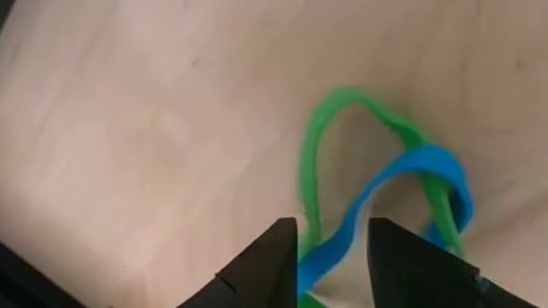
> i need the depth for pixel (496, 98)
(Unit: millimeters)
about 86 millimeters
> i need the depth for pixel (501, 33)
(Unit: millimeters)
about 80 millimeters
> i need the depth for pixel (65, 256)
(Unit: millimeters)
about 144 millimeters
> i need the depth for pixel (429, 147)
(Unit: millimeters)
about 92 millimeters
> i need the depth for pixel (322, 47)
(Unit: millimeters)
about 91 millimeters
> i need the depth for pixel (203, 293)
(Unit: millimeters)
about 68 millimeters
